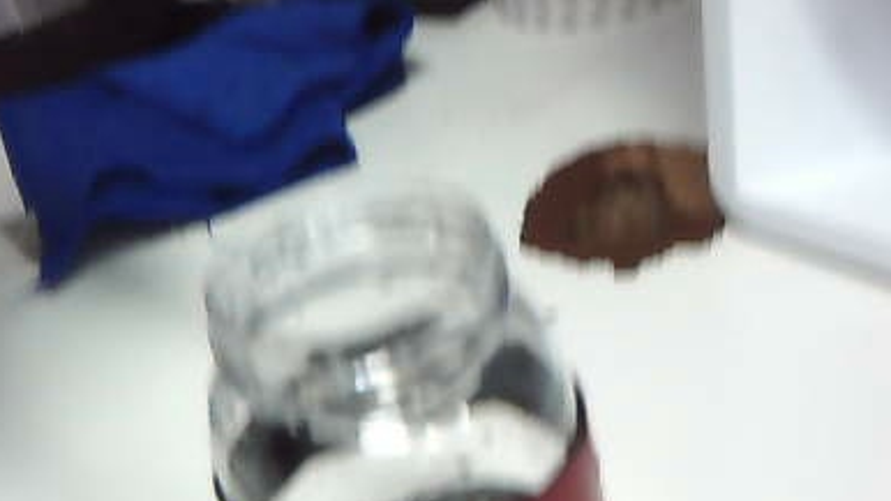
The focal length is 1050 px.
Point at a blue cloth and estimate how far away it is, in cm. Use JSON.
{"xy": [183, 135], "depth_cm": 50.1}
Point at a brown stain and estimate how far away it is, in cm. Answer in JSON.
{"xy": [619, 204], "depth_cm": 39.5}
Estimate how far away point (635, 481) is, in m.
0.280
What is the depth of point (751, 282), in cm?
33.5
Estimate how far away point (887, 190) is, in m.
0.327
